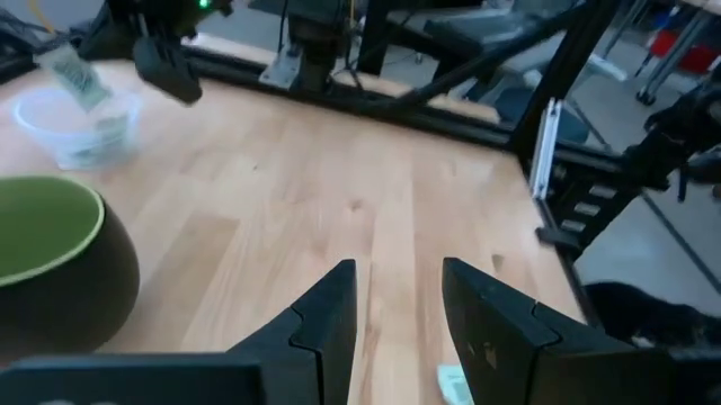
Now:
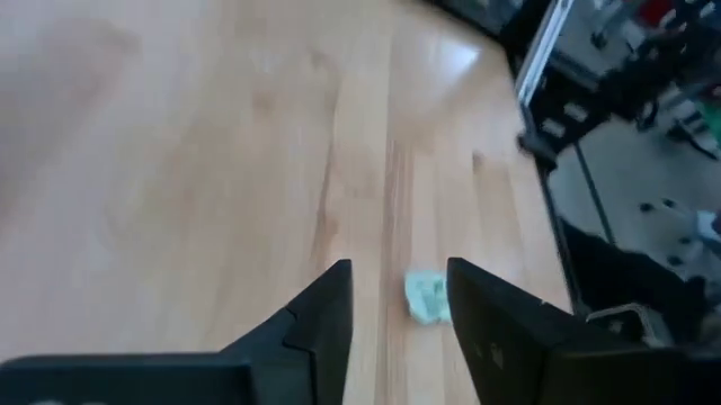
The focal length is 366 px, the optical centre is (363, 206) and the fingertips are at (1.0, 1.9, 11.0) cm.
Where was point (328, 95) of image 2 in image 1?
[366, 229]
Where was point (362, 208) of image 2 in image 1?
[399, 318]
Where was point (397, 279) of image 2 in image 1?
[431, 372]
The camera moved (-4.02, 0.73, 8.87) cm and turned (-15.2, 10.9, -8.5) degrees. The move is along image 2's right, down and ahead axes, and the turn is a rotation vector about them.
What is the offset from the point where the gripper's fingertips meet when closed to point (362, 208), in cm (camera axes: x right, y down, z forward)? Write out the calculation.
Match in image 1: (399, 318)
Lens distortion: small
Corrected for the turn = (399, 318) rotated by (15.2, -10.9, 8.5) degrees = (320, 217)
Parallax in x = 320 - 362 = -42 px
Pixels from centre = 320 - 363 = -43 px
Depth = (focal length · move right - pixels from centre · move ahead) / parallax = (366 · (-4.02) - (-43) · 8.87) / (-42) = (-1471.32 - (-381.41)) / (-42) = -1089.91 / (-42) = 26.0 cm
Right of the camera = (x - centre x) · depth / focal length = (362 - 363) · 26.0 / 366 = -0.1 cm
Down from the camera = (y - centre y) · depth / focal length = (208 - 206) · 26.0 / 366 = 0.1 cm
Offset = (right, down, depth) - fingertips = (-0.1, 0.1, 26.0) - (1.0, 1.9, 11.0) = (-1.1, -1.8, 15.0) cm
Would the fingertips close on that exact spot? no
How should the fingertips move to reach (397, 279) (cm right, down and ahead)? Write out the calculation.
Match in image 1: (431, 372)
Lens distortion: small
Corrected for the turn = (431, 372) rotated by (15.2, -10.9, 8.5) degrees = (342, 267)
Parallax in x = 342 - 397 = -55 px
Pixels from centre = 342 - 363 = -21 px
Depth = (focal length · move right - pixels from centre · move ahead) / parallax = (366 · (-4.02) - (-21) · 8.87) / (-55) = (-1471.32 - (-186.27)) / (-55) = -1285.05 / (-55) = 23.4 cm
Right of the camera = (x - centre x) · depth / focal length = (397 - 363) · 23.4 / 366 = 2.2 cm
Down from the camera = (y - centre y) · depth / focal length = (279 - 206) · 23.4 / 366 = 4.7 cm
Offset = (right, down, depth) - fingertips = (2.2, 4.7, 23.4) - (1.0, 1.9, 11.0) = (1.2, 2.8, 12.4) cm
Would the fingertips close on that exact spot? no
